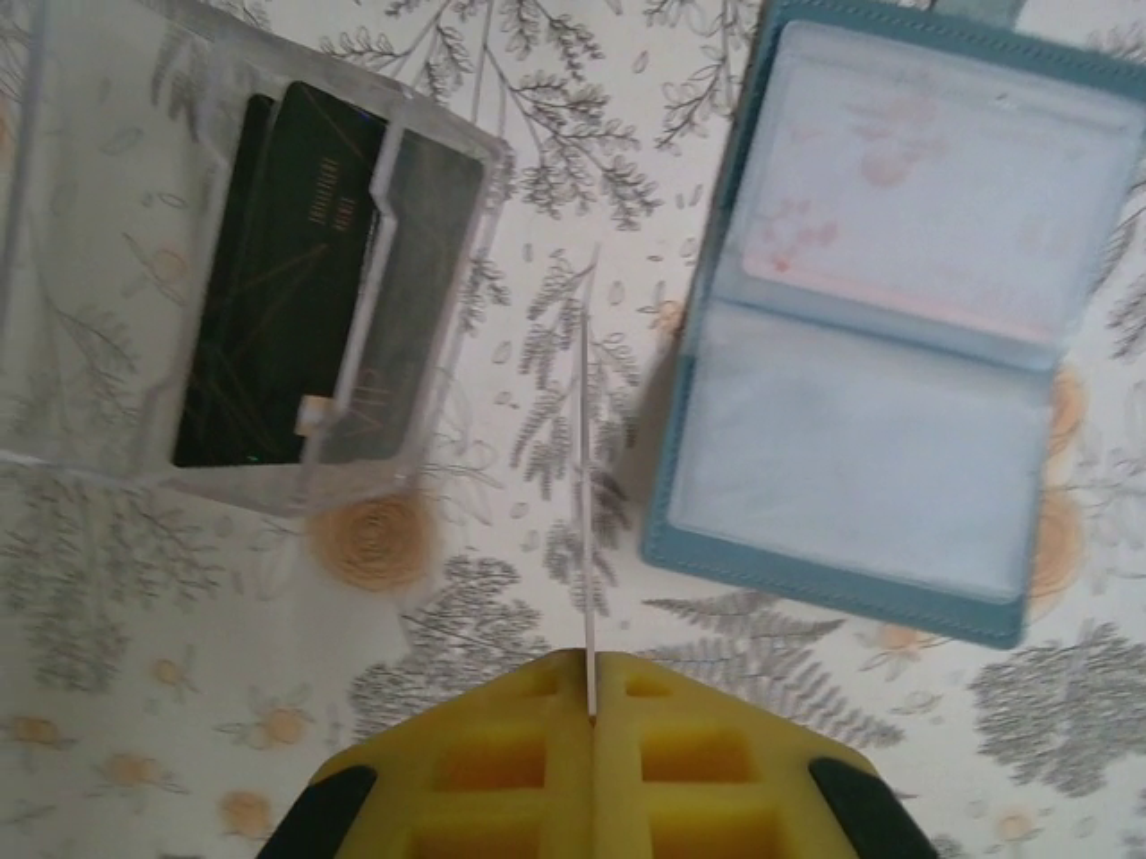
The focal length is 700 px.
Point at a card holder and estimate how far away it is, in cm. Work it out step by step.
Position in the image: (887, 340)
Edge pixels: (701, 254), (1065, 346)
Size in pixels = sqrt((1065 - 701)^2 + (346 - 254)^2) = 375 px
Real size: about 10.0 cm
Depth = focal length * real size / size in pixels = 700 * 10.0 / 375 = 18.7 cm
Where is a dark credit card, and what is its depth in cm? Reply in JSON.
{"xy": [269, 287], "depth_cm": 15.7}
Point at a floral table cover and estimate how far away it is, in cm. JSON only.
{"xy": [448, 645], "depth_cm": 22.3}
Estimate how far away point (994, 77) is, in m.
0.175
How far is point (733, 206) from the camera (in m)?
0.190
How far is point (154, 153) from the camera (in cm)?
19.6
